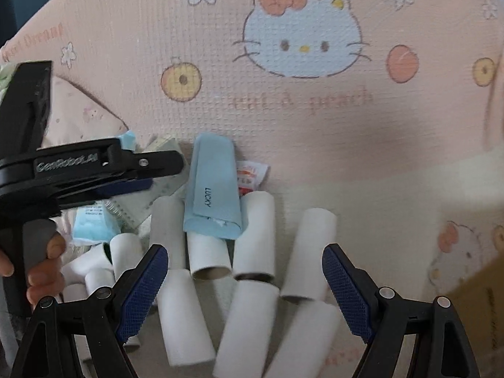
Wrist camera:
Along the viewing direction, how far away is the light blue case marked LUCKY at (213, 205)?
The depth is 22.0 cm.
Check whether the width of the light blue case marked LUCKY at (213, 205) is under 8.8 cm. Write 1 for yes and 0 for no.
1
